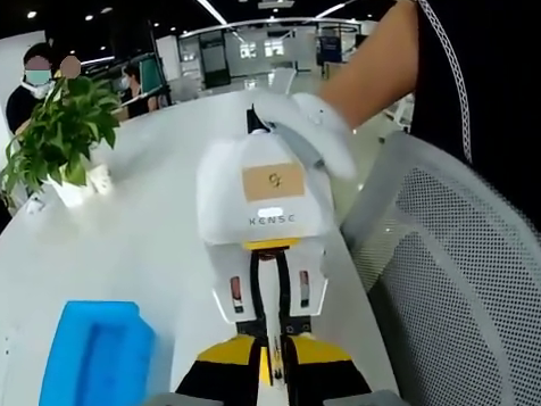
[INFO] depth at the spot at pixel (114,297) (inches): 10
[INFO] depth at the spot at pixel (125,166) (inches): 26
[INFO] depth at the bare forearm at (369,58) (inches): 9
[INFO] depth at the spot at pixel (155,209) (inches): 17
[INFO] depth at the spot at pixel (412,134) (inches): 10
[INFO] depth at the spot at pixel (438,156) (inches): 8
